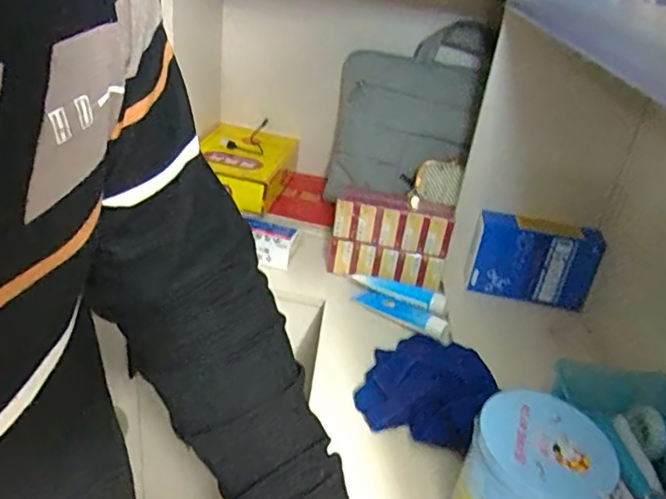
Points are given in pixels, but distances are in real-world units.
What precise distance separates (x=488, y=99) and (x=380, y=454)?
44.9 centimetres

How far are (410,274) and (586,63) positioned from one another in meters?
0.343

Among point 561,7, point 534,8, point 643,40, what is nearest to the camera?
point 643,40

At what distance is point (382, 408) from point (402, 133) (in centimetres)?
46.8

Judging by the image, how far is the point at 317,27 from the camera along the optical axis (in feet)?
3.029

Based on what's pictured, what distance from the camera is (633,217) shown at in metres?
0.712

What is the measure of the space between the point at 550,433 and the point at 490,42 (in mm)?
584

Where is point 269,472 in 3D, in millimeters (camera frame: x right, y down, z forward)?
(-39, 135, 348)

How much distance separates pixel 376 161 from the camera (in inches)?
36.16

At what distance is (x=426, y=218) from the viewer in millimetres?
780

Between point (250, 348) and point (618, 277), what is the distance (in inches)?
23.83

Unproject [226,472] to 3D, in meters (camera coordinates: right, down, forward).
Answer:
(-0.065, 0.137, 0.352)

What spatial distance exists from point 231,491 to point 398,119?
68.5 centimetres

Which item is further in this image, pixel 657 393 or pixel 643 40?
pixel 657 393

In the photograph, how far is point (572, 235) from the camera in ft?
2.508

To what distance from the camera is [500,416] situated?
0.452 metres

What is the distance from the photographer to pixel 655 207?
0.671 metres

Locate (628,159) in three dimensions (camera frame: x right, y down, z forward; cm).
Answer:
(34.9, -10.6, 67.6)

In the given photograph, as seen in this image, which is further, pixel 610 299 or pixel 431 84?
pixel 431 84

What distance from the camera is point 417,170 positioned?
0.873 meters

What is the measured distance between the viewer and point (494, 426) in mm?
443

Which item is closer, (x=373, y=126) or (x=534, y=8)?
(x=534, y=8)

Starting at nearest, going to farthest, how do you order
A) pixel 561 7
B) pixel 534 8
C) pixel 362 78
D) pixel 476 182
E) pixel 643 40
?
pixel 643 40 → pixel 561 7 → pixel 534 8 → pixel 476 182 → pixel 362 78
